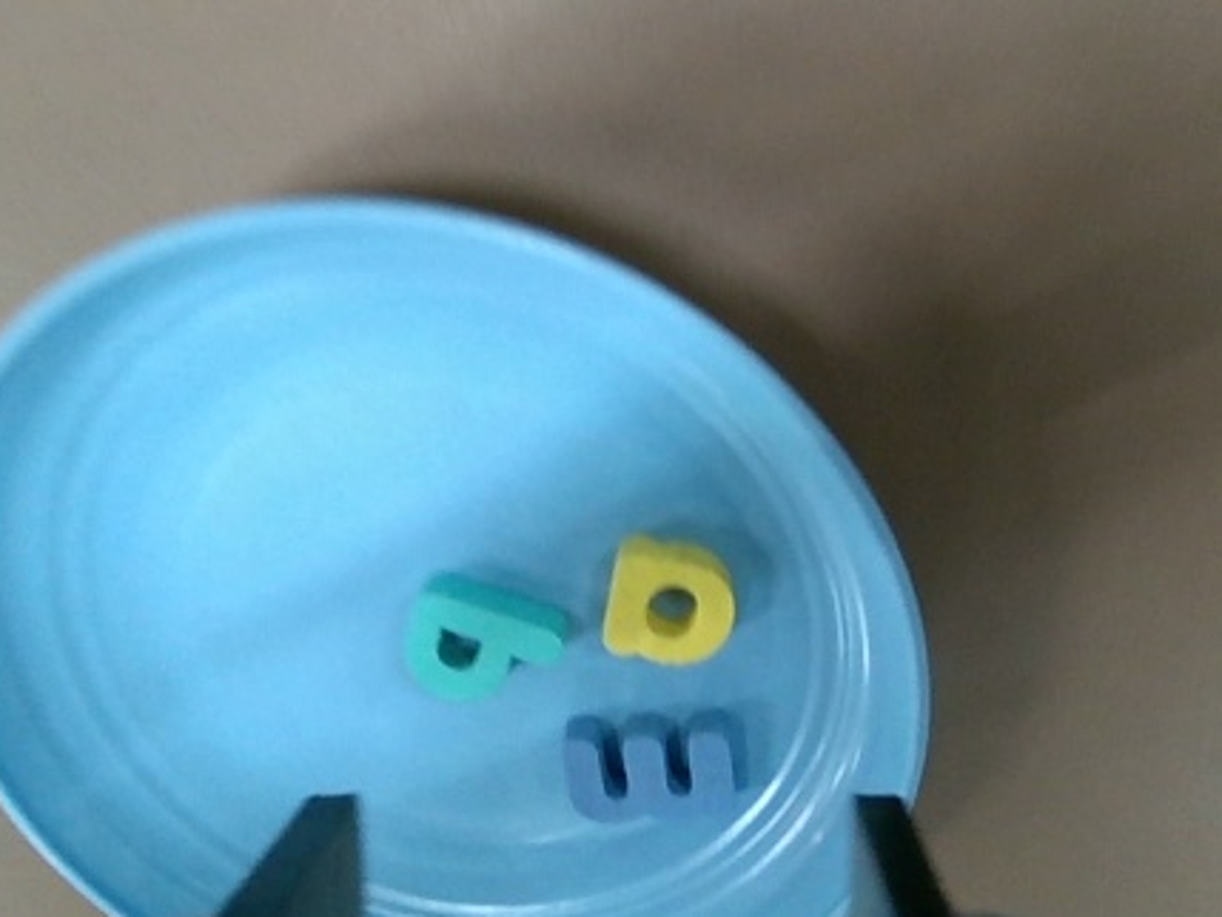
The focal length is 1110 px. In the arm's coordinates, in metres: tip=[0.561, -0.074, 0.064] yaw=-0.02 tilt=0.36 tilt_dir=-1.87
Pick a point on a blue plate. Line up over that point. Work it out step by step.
Blue plate: pixel (206, 474)
Going straight down, the gripper lands at: (652, 616)
Gap right in the image ≈ -0.091 m
Gap up in the image ≈ 0.025 m
Image right, in the arm's axes = (cos(yaw), sin(yaw)) = (cos(-0.02), sin(-0.02)) = (1.000, -0.020)
Image up, in the arm's axes = (-sin(yaw), cos(yaw)) = (0.020, 1.000)
Move = gap right × image right + gap up × image up = -0.091 × (1.000, -0.020) + 0.025 × (0.020, 1.000) = (-0.090, 0.027) m
Goal = tip + move = (0.561, -0.074) + (-0.090, 0.027) = (0.471, -0.047) m
Distance to move = √((-0.090)² + 0.027²) = 0.094 m
Lined up already (within 0.02 m)? 0.094 ≥ 0.02, so no
